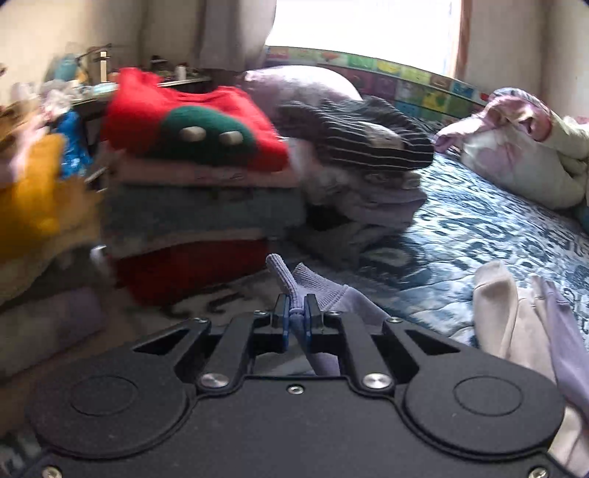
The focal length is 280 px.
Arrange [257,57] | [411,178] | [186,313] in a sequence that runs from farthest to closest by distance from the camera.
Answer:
[257,57]
[411,178]
[186,313]

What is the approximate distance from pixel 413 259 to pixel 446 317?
12.0 cm

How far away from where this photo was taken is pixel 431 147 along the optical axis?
35.4 cm

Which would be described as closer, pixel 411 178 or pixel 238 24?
pixel 411 178

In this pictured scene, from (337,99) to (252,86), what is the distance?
383 millimetres

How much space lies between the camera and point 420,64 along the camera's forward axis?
4.567 ft

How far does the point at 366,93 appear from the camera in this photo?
1.510 metres

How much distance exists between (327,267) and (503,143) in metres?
0.921

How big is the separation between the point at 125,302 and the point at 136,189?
0.123m

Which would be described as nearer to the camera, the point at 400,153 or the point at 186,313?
the point at 186,313

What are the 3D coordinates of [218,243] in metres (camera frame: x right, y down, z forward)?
(-0.091, 0.008, 0.312)

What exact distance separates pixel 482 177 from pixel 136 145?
3.714 feet

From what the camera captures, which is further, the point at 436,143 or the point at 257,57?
the point at 257,57

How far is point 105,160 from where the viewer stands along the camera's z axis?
0.198 m

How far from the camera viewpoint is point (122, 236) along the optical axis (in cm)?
22.9

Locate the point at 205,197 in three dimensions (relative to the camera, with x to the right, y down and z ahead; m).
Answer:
(-0.091, -0.040, 0.263)

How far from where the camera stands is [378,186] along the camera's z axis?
371 mm

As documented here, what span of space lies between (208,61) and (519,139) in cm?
168.6

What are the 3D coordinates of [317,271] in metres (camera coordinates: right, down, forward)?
(0.027, 0.045, 0.354)

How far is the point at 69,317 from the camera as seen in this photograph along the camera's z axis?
16.1 centimetres

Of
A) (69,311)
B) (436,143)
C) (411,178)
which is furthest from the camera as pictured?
(436,143)

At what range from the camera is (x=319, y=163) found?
319 mm

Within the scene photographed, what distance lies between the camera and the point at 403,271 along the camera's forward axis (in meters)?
0.368
